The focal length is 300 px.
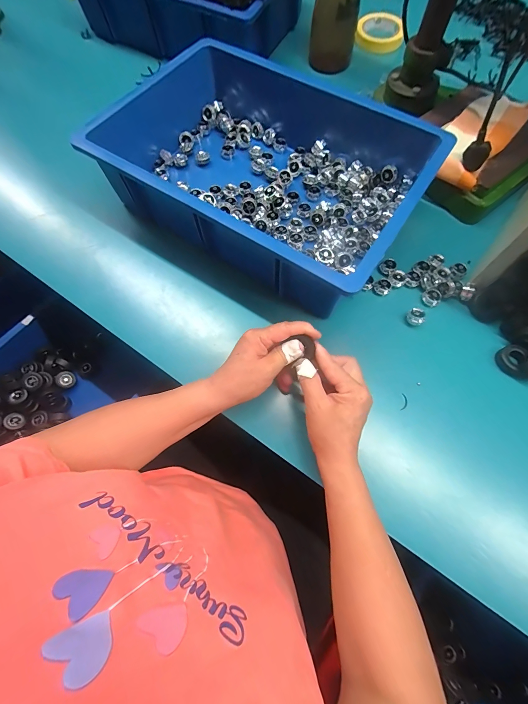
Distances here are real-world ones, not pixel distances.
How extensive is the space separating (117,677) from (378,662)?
0.652ft

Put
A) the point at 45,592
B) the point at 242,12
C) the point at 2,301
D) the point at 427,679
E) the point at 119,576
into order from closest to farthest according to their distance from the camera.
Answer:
the point at 45,592 < the point at 119,576 < the point at 427,679 < the point at 242,12 < the point at 2,301

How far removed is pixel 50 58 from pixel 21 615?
1.27 metres

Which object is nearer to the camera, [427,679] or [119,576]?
[119,576]

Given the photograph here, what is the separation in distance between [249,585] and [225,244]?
1.301 feet

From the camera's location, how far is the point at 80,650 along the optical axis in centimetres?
15.1

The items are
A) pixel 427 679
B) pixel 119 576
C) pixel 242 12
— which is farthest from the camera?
pixel 242 12

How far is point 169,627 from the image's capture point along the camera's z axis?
0.598 ft

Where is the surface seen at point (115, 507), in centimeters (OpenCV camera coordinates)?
(-11.6, 12.2, 23.8)

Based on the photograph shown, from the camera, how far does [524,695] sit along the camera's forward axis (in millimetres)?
496

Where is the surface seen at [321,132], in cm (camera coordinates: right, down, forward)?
(9.9, -37.8, 52.1)

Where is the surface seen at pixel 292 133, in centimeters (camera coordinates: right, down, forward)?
(5.3, -40.4, 56.0)

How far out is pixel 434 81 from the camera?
0.54 metres

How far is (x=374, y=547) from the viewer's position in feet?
0.90

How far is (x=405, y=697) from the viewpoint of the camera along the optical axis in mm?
220

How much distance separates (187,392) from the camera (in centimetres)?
33.9

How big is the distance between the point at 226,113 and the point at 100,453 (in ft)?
2.10

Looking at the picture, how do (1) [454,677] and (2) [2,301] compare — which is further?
(2) [2,301]

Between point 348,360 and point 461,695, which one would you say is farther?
point 461,695

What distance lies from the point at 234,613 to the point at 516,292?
1.683 feet

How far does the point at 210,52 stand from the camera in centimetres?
51.6

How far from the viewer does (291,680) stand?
20.2cm

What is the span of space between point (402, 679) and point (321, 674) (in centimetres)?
16.6
